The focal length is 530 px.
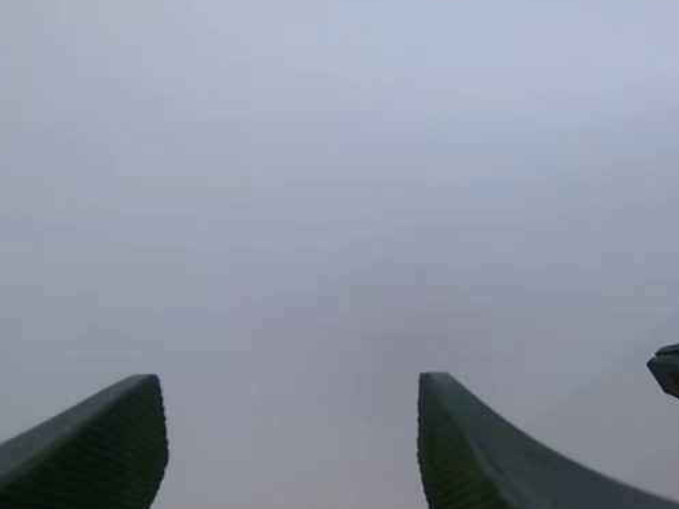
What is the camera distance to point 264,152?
46.3 centimetres

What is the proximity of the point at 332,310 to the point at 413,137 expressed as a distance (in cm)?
17.1

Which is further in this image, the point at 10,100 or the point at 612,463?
the point at 612,463

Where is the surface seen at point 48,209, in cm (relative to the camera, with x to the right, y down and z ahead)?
(-25.2, -3.9, 46.1)

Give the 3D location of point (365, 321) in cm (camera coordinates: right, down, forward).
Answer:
(2.4, 6.1, 48.8)

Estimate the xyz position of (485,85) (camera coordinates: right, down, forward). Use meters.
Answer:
(0.130, -0.150, 0.470)

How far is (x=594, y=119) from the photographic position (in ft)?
1.565

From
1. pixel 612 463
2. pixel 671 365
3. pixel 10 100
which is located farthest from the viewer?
pixel 612 463

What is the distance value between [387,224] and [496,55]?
180 mm

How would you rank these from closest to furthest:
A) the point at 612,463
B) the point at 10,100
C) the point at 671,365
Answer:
the point at 671,365 < the point at 10,100 < the point at 612,463

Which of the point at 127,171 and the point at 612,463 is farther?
the point at 612,463

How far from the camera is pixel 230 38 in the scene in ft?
1.496

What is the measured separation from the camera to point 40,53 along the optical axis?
459mm

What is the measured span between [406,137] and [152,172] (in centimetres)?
22.2

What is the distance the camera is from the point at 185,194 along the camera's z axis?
0.463m

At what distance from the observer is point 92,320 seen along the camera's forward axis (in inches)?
18.82

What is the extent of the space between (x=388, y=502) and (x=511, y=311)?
0.223 metres

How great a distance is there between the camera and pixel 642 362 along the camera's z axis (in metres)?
0.504

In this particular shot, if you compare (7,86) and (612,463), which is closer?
(7,86)

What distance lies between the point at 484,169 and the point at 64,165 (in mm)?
365

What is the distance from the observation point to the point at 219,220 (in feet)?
1.534

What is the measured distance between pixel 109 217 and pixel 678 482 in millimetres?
608

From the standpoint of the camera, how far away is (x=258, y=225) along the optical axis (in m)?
0.471
